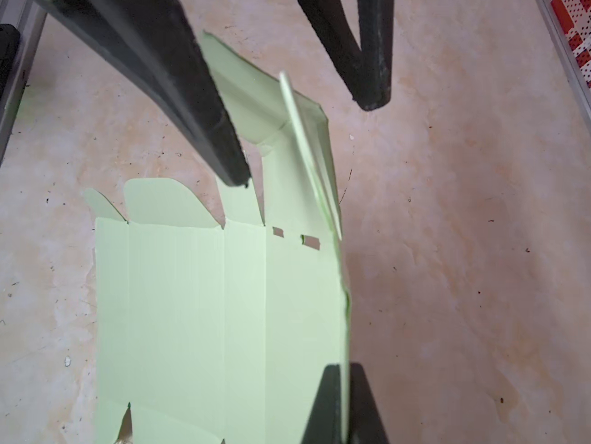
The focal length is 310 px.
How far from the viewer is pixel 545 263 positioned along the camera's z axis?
303mm

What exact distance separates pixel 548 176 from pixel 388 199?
20.3 cm

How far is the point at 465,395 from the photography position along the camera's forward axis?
0.897 ft

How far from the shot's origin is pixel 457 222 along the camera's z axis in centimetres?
32.4

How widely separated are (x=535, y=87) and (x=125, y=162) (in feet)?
1.74

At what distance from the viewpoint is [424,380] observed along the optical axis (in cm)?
28.0

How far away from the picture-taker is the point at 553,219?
1.037 feet

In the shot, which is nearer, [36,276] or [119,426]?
[119,426]

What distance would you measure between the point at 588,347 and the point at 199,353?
36.8cm

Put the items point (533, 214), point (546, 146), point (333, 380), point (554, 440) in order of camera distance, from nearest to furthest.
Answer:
point (333, 380) < point (554, 440) < point (533, 214) < point (546, 146)

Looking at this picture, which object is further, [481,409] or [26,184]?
[26,184]

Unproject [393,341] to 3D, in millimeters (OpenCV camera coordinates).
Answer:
(98, 109, 293)

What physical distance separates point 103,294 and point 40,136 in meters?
0.21

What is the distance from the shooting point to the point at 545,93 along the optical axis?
1.205ft

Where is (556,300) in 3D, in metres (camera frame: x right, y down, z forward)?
(0.276, 0.079, 0.291)

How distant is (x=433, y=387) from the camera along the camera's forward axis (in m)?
0.28

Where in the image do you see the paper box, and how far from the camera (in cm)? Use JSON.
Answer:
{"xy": [202, 298], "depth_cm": 22.9}

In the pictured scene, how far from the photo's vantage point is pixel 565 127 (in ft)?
1.15
